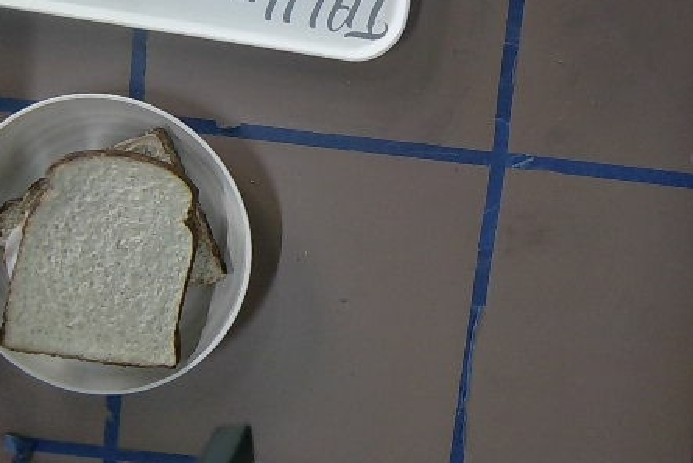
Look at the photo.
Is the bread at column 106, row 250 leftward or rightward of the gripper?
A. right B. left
B. left

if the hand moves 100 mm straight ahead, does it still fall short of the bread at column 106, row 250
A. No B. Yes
B. Yes

